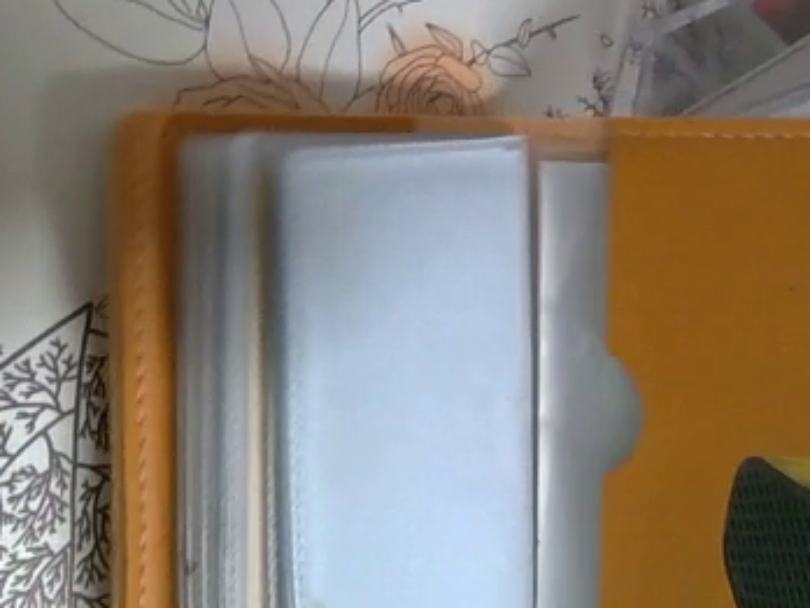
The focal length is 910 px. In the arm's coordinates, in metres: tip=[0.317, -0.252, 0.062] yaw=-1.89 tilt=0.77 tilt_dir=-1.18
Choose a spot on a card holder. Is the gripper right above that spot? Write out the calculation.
Card holder: pixel (771, 313)
Where the gripper would land: (175, 433)
Offset right in the picture ≈ 0.092 m
Offset up in the picture ≈ 0.011 m
Picture right, in the arm's axes = (cos(yaw), sin(yaw)) = (cos(-1.89), sin(-1.89)) = (-0.314, -0.949)
Picture up, in the arm's axes = (-sin(yaw), cos(yaw)) = (0.949, -0.314)
Move = offset right × picture right + offset up × picture up = 0.092 × (-0.314, -0.949) + 0.011 × (0.949, -0.314) = (-0.018, -0.091) m
Goal = tip + move = (0.317, -0.252) + (-0.018, -0.091) = (0.299, -0.343) m
Length of the move = √((-0.018)² + (-0.091)²) = 0.093 m
Lined up (within 0.02 m)? 0.093 ≥ 0.02, so no
